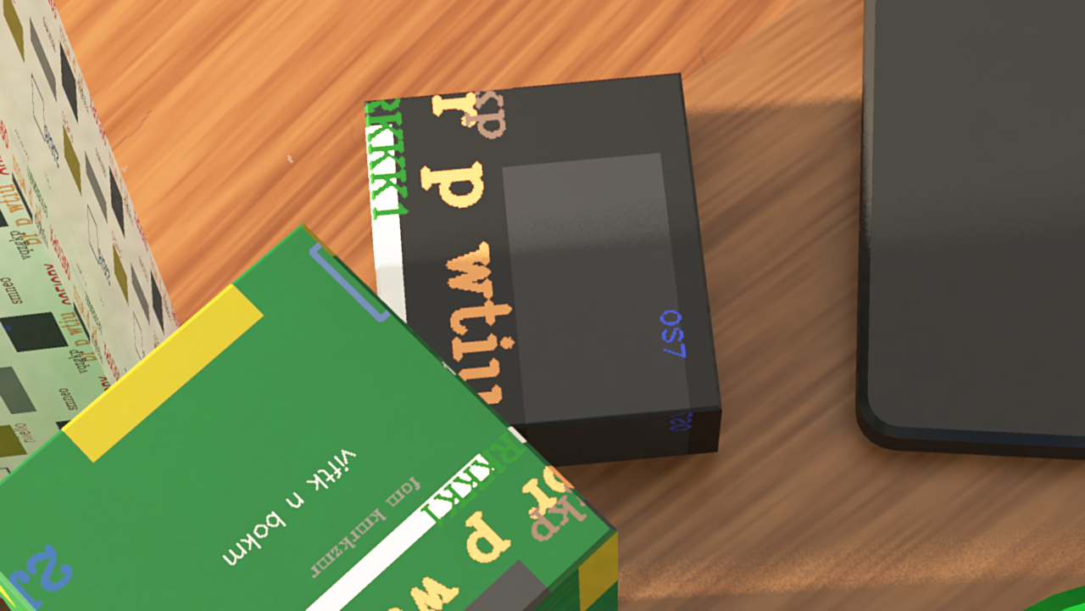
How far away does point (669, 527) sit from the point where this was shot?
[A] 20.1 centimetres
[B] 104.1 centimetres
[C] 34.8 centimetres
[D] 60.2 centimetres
D
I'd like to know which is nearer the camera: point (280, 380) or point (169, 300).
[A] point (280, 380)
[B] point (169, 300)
A
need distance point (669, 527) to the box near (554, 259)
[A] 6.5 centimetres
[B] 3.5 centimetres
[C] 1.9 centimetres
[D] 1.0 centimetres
A
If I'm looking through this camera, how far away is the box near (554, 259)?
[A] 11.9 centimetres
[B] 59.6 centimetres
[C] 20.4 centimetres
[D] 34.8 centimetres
B
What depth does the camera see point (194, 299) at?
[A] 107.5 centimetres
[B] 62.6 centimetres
B
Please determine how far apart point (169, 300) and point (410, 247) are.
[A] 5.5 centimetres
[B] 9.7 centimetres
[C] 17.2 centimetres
A
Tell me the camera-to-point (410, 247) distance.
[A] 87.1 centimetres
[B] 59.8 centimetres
B
